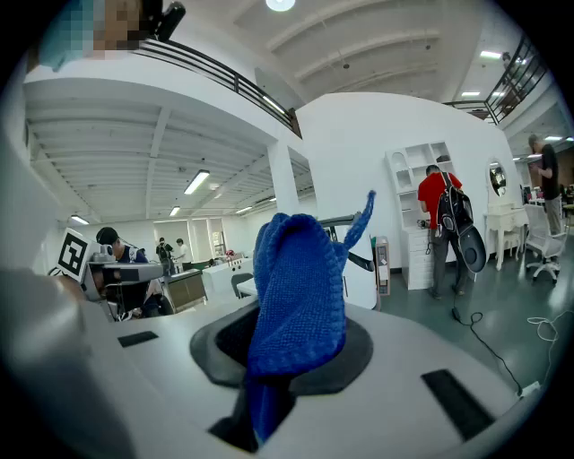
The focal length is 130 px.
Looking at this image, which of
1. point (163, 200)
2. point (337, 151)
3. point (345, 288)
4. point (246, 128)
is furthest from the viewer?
point (163, 200)

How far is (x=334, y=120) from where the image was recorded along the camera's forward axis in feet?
7.020

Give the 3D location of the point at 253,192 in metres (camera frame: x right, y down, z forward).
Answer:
(-1.136, -1.272, 4.766)

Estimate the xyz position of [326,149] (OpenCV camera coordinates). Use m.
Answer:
(0.809, -1.493, 2.316)

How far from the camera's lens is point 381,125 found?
1.671 meters

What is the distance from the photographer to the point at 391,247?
6.095ft

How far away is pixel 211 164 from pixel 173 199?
2343 millimetres

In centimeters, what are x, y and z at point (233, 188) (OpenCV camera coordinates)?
(-160.1, -121.2, 401.8)

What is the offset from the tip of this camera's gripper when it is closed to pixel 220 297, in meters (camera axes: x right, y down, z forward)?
(-1.536, 1.628, 2.746)

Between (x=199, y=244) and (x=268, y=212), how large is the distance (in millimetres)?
3319

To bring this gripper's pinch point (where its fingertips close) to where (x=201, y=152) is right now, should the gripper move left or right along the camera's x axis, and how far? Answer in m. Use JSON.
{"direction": "left", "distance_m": 1.460}

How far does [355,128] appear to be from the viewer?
76.44 inches

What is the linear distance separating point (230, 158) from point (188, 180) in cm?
132.5

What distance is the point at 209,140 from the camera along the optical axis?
5.758 feet

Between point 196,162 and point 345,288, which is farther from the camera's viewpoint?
point 196,162

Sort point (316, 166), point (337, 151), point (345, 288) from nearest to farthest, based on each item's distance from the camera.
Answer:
1. point (345, 288)
2. point (337, 151)
3. point (316, 166)

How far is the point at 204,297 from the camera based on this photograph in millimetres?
2693

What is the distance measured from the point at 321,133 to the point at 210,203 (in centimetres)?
426.0

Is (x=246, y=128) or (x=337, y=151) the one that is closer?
(x=246, y=128)

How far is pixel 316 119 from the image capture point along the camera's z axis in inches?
92.58

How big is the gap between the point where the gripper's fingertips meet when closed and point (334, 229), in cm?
104.4

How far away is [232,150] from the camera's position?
2182 mm

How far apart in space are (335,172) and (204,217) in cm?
532.4

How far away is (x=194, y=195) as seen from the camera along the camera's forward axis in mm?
3824

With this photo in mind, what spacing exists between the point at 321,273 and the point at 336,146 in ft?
9.142

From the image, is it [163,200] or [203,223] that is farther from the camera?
[203,223]

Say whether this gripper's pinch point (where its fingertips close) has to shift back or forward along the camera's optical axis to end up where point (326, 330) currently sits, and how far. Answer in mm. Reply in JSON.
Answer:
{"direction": "back", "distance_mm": 55}
